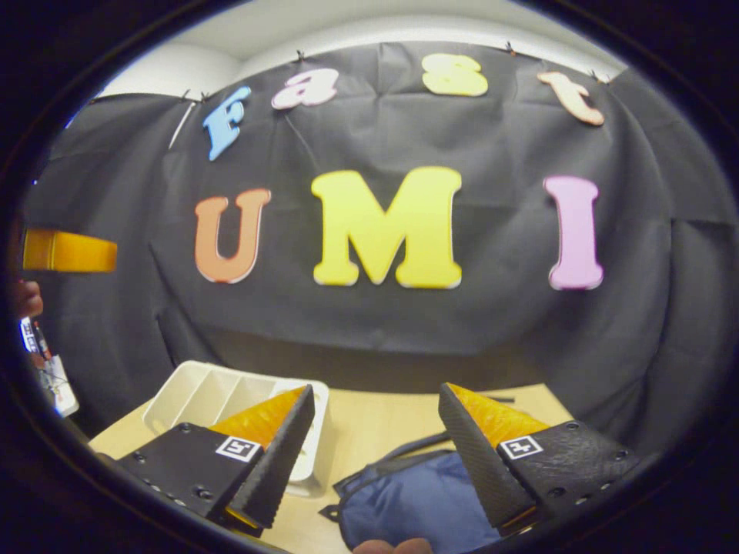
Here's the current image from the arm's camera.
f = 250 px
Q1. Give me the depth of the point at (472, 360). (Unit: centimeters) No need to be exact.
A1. 56 centimeters

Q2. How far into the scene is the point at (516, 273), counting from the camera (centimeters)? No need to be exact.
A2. 51 centimeters

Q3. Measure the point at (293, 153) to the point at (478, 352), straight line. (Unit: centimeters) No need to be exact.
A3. 78 centimeters

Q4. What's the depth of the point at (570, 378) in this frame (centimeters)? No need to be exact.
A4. 50 centimeters

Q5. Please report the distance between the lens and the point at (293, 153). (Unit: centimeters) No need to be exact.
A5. 63 centimeters

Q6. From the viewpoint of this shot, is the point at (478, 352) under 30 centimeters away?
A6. nope

